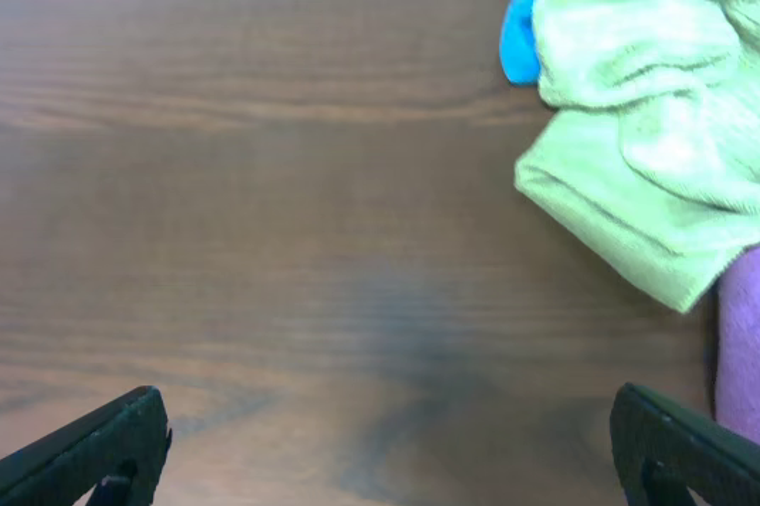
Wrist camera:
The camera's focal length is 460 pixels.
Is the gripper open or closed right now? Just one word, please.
Open
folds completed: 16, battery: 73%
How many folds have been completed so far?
So far, 16 folds have been completed.
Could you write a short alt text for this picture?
A robot gripper reaches over a dark wooden surface with colourful fabric along the right side.
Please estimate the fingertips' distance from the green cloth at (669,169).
About 9.2 inches
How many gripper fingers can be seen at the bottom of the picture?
Two fingers
